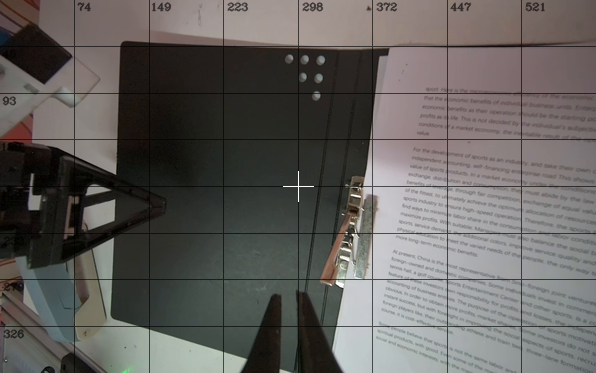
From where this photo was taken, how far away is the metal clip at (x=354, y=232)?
Approx. 194mm
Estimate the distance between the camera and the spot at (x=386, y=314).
Approx. 190mm
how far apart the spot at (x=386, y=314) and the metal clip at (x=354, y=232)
Approx. 74mm
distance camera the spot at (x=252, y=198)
Approx. 225mm
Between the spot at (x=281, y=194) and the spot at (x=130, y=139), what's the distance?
Approx. 215mm
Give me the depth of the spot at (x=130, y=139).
Approx. 271mm
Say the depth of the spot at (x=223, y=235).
Approx. 239mm
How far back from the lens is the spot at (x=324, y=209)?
Approx. 202mm
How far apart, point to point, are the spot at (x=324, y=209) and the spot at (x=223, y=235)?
Approx. 120mm
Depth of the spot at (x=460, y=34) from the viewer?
Approx. 162mm
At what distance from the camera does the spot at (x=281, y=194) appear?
Approx. 215mm
